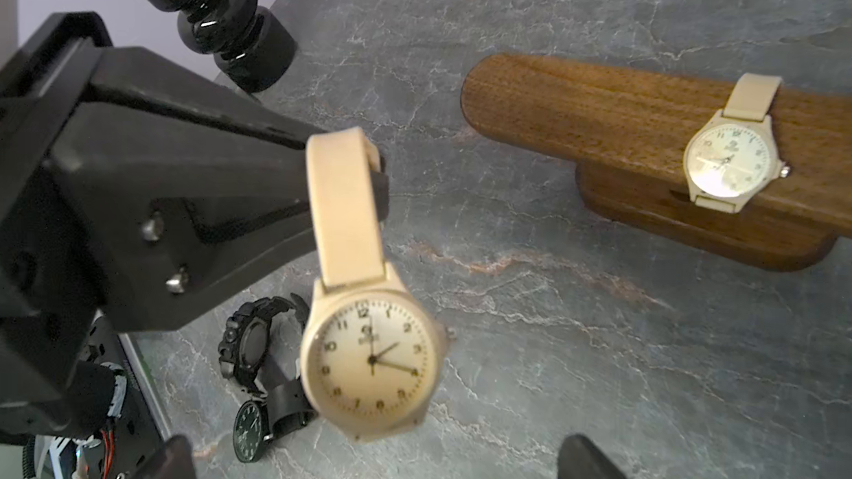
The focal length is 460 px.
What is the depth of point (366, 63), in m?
0.49
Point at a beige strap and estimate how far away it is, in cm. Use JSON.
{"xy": [338, 155], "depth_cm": 10.8}
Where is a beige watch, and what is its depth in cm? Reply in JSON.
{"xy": [732, 160], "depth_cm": 19.3}
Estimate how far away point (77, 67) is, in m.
0.12
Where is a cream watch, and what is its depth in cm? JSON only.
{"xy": [375, 344], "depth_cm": 10.0}
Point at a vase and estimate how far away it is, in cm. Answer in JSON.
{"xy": [228, 27], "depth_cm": 50.0}
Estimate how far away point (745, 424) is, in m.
0.22
